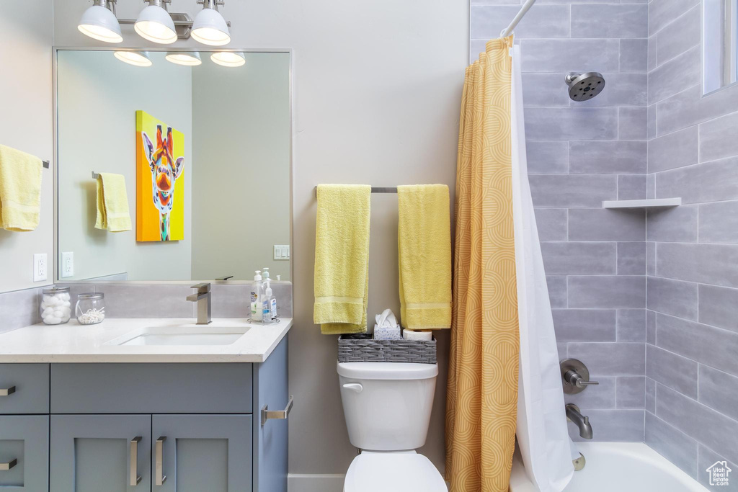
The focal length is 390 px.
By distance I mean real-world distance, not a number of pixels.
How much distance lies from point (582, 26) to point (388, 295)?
1.40 meters

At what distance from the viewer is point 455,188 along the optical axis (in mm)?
1661

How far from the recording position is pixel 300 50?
1.64m

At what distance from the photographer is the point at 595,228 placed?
5.40 feet

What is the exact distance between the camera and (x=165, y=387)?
1.15 meters

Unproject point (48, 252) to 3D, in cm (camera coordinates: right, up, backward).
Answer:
(-130, -3, -158)

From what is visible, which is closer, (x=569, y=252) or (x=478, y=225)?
(x=478, y=225)

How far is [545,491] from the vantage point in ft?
4.10

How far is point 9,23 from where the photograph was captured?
4.60 feet

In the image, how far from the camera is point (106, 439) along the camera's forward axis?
115 centimetres

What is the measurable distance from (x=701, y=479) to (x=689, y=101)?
135 cm

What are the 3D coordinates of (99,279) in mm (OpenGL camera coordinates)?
(-1137, -140, -1636)

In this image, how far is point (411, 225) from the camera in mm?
1554

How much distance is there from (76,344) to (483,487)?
1.42 meters

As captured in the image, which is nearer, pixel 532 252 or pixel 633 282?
pixel 532 252

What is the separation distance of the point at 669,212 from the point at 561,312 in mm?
561

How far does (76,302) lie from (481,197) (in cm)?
168

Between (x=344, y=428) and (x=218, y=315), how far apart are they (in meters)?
0.73

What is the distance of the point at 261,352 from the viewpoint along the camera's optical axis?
1.14 m

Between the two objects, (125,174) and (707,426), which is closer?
(707,426)

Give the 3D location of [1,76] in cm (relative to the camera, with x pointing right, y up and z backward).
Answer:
(-129, 59, -136)
